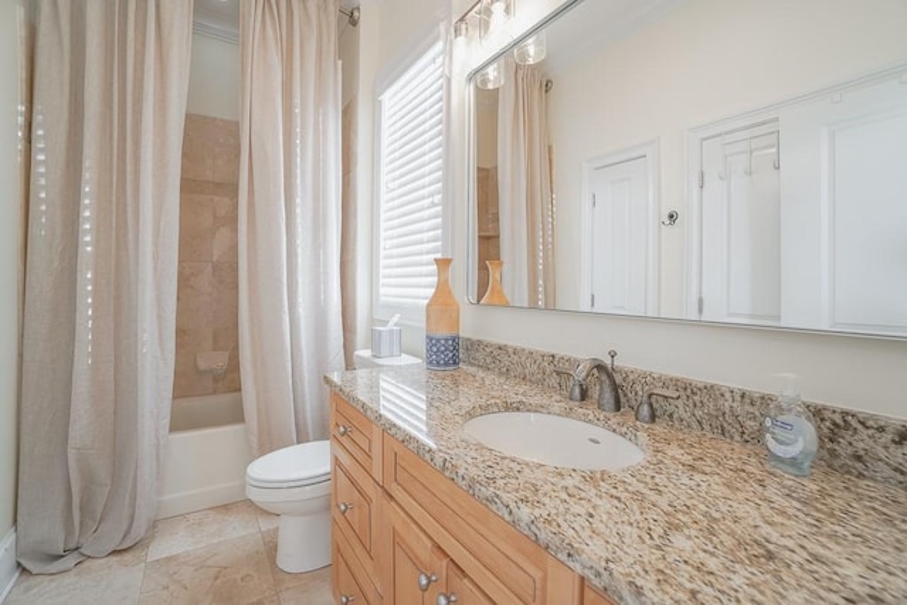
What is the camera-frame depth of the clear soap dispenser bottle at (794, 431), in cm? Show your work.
Edge pixels: (791, 373), (791, 474)
True size across the line of sight ≈ 15.9 cm
Size in pixels = 474 − 373 = 101 px
Focal length ≈ 410 px
Depth = focal length × true size ÷ size in pixels = 410 × 15.9 ÷ 101 = 64.5 cm
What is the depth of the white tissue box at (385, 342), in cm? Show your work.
Edge pixels: (385, 326), (385, 358)
True size across the line of sight ≈ 14.8 cm
Size in pixels = 358 − 326 = 32 px
Depth = focal length × true size ÷ size in pixels = 410 × 14.8 ÷ 32 = 189.6 cm
